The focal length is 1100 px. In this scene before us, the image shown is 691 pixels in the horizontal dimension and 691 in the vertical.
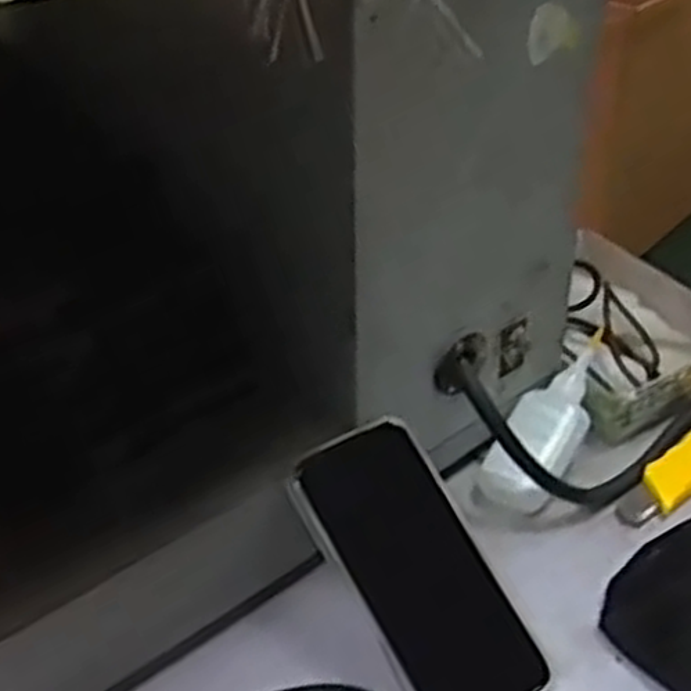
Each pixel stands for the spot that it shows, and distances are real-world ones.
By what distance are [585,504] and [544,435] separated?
1.97 inches

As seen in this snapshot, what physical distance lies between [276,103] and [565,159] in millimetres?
202

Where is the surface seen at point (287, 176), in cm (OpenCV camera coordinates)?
(-2.7, -8.0, 52.9)

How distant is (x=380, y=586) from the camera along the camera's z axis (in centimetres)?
54.5

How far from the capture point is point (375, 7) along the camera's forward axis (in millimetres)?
467

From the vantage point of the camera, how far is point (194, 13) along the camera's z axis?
519 mm

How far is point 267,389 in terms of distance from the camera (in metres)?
0.574

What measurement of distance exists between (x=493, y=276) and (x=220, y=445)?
7.46 inches

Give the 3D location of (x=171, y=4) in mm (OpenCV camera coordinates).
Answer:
(-79, -156, 521)

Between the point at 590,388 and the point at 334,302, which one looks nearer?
the point at 334,302

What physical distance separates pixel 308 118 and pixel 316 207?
0.043 meters

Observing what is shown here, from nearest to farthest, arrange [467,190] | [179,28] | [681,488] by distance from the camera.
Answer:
[179,28], [467,190], [681,488]

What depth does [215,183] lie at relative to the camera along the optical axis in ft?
1.799

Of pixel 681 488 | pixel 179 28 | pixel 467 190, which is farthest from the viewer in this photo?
pixel 681 488

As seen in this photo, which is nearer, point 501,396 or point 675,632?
point 675,632

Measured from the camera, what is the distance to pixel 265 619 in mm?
618

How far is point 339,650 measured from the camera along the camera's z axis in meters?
0.596

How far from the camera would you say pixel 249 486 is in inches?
22.62

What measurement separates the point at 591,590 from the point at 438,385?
0.482 feet

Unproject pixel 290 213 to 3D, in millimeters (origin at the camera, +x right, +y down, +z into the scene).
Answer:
(-26, -63, 538)

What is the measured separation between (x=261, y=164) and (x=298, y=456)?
152 mm

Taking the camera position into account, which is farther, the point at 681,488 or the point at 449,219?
the point at 681,488

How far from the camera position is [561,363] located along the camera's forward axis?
73.6cm
